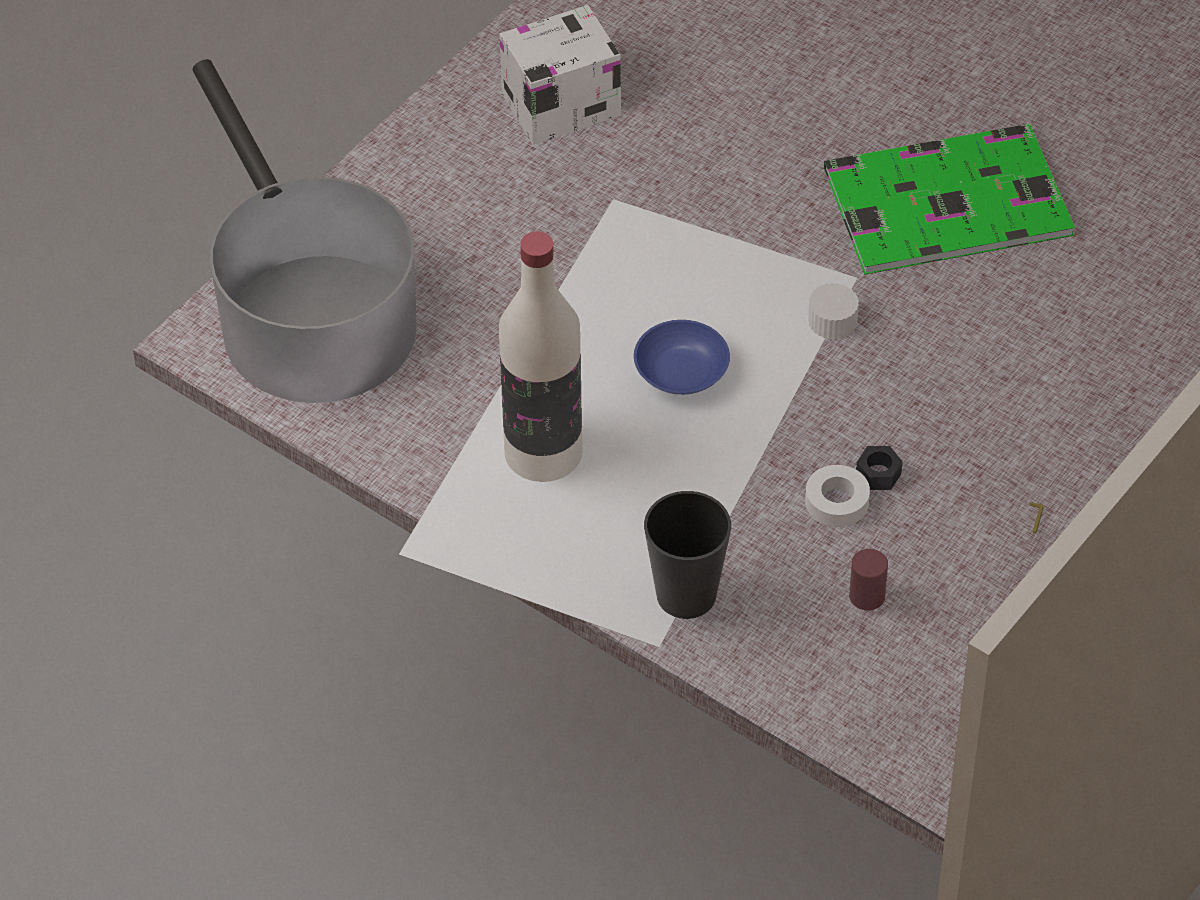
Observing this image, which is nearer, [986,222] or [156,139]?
[986,222]

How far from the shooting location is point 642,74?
384.3 cm

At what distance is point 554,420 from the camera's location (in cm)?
342.7

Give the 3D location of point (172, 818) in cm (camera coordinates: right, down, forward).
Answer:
(-49.7, 42.8, 419.9)

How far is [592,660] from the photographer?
4.336m

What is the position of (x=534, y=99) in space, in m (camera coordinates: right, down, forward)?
(-0.068, -0.361, 3.728)

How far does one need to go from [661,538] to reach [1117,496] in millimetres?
488

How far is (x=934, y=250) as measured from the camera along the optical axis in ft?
12.026

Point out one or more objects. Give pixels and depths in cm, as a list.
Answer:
- cup (687, 551): 340.4 cm
- pot (309, 276): 366.1 cm

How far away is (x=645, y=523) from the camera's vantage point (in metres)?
3.328

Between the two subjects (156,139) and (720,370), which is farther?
(156,139)

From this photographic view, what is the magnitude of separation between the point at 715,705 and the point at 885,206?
636mm

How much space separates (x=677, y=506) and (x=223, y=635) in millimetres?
1146

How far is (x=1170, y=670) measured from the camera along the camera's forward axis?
138.65 inches

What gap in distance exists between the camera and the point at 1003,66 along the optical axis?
384.7 cm

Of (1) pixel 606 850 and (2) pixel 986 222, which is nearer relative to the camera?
(2) pixel 986 222

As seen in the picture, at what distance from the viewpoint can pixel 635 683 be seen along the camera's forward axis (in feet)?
14.154

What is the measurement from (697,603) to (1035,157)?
685 millimetres
